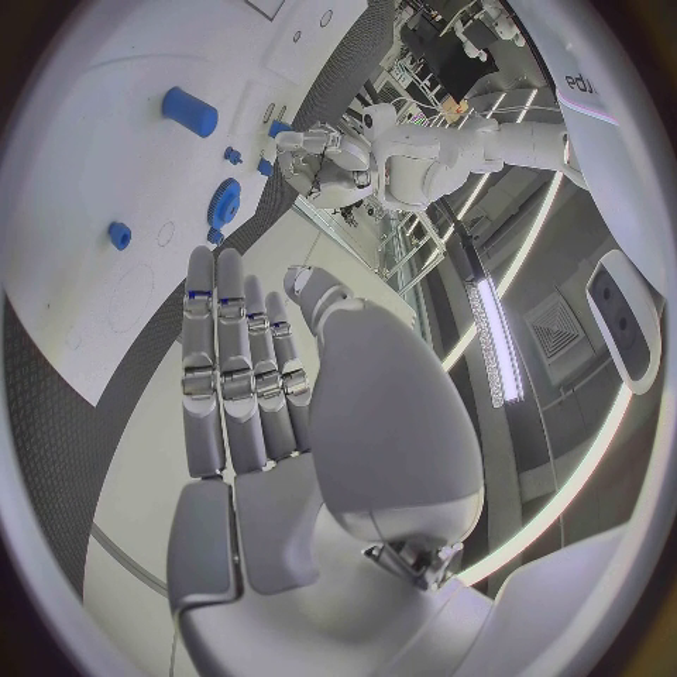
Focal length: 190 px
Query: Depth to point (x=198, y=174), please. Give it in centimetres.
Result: 13.7 cm, roughly.
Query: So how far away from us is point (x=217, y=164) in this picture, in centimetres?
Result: 15.8 cm, roughly.
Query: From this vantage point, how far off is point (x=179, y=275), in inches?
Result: About 8.2 in.
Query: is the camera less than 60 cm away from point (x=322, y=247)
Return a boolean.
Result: false
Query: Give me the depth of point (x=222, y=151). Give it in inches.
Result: Maybe 5.9 in.
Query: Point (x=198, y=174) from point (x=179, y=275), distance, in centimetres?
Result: That's roughly 12.2 cm.
